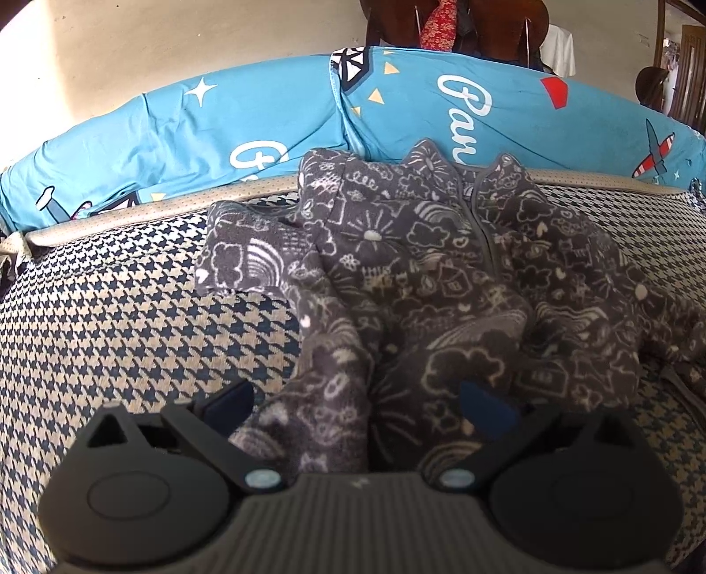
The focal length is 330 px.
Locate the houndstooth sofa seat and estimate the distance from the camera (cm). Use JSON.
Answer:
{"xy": [133, 336], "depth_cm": 25.5}

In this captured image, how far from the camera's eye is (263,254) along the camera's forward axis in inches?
9.85

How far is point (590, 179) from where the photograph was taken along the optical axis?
419mm

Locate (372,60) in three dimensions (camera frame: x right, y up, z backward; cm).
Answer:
(1.6, 31.7, -34.3)

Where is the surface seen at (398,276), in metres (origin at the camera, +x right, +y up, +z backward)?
(0.031, 0.022, -0.266)

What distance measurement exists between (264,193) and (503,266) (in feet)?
0.955

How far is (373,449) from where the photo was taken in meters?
0.135

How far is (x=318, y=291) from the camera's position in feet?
0.745

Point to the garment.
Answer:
(424, 283)

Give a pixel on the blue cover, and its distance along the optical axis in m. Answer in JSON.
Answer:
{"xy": [247, 115], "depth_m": 0.356}

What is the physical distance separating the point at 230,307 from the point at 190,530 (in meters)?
0.252

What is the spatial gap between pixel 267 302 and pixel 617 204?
524mm

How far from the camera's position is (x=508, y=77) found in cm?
35.8

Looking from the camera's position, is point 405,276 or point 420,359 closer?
point 420,359

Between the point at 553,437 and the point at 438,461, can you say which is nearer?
the point at 553,437

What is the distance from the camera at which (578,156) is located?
16.42 inches

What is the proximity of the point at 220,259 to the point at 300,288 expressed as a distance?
2.89 inches

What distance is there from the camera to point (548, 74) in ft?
1.204

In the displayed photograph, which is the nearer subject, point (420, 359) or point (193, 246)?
point (420, 359)

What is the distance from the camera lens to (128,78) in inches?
21.53
